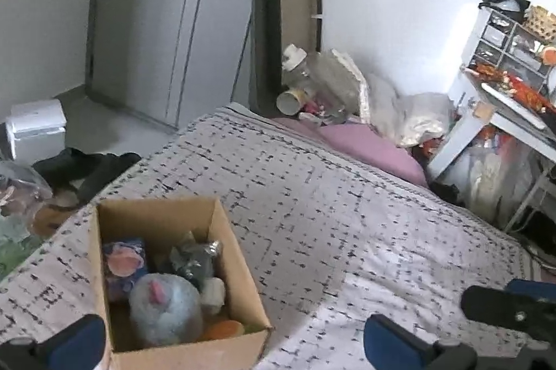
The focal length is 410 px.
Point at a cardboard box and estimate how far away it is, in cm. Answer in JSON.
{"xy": [159, 222], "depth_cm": 50.8}
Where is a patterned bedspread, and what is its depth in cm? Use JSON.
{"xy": [340, 242], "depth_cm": 64.1}
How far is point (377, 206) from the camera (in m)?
0.72
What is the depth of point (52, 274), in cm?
47.7
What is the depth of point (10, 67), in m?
1.27
